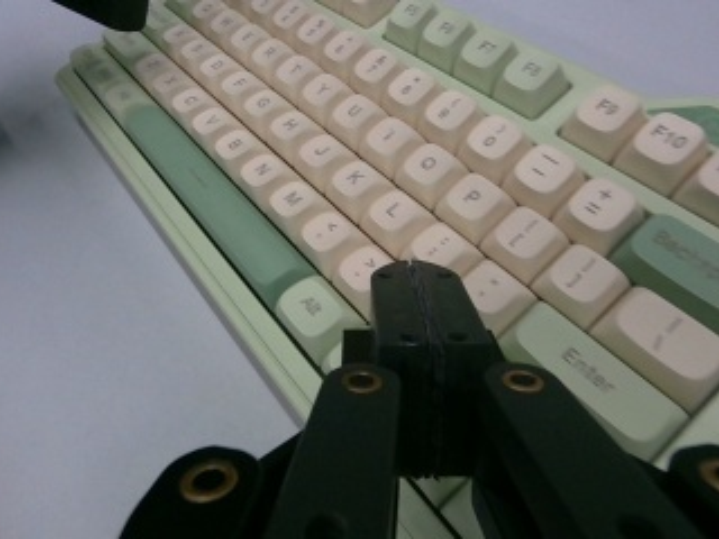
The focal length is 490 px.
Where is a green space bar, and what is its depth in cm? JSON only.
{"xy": [268, 261], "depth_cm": 14.9}
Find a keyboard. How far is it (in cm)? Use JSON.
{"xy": [338, 138], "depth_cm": 17.5}
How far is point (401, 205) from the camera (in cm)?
14.8
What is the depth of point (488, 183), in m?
0.144
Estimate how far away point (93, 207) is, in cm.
21.7
